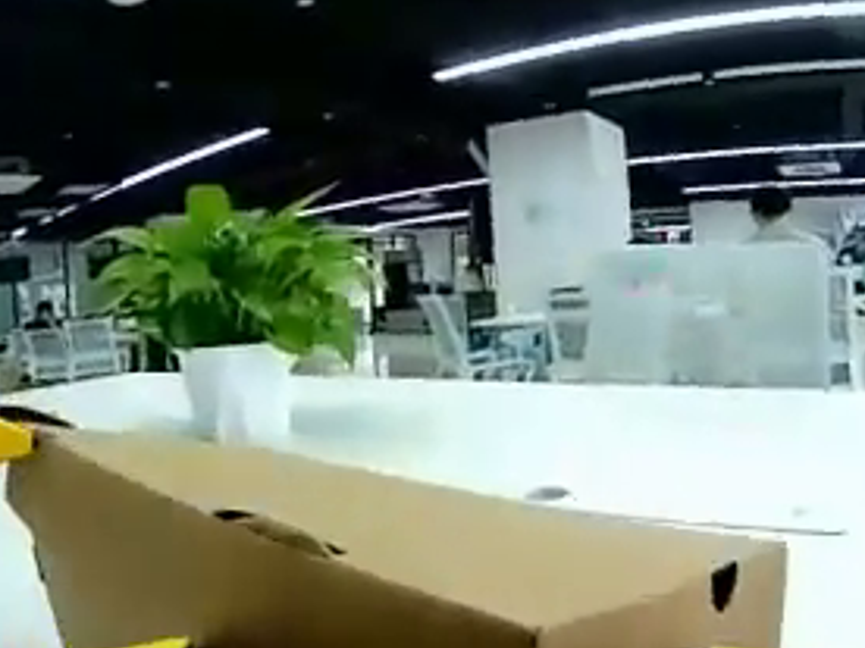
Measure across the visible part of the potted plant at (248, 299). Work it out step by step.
Physical size ≈ 26.6 cm
Opposite edges: (173, 351), (344, 234)
Apparent size = sqrt((344 - 173)^2 + (351 - 234)^2) = 207 px
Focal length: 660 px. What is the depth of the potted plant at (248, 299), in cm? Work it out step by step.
Depth = focal length * physical size / apparent size = 660 * 26.6 / 207 = 84.8 cm
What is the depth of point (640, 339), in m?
1.141
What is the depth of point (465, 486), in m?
0.597
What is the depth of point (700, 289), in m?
1.100
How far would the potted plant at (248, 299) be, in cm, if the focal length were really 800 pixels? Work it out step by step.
Depth = focal length * physical size / apparent size = 800 * 26.6 / 207 = 102.8 cm
